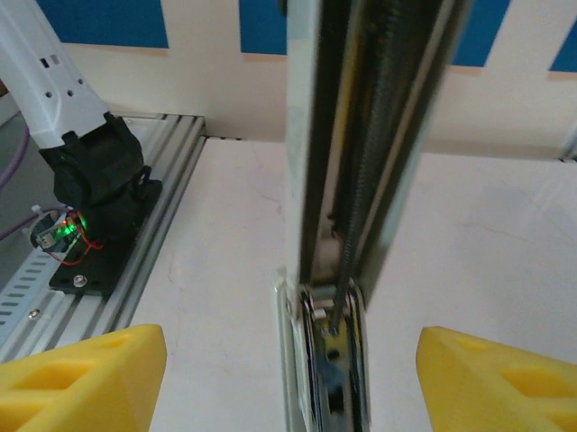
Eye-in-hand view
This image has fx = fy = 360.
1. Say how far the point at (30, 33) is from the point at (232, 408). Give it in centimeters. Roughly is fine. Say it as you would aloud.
Thirty-seven centimetres.
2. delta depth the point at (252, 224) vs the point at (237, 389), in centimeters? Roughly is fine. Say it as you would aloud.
Sixteen centimetres.
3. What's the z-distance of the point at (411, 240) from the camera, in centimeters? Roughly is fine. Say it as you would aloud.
Forty-seven centimetres.
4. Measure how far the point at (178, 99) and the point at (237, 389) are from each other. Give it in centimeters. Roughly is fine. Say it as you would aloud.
Fifty-three centimetres.
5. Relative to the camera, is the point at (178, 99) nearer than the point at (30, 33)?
No.
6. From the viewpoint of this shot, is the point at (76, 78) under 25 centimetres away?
No.
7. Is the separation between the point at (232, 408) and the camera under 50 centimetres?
Yes.
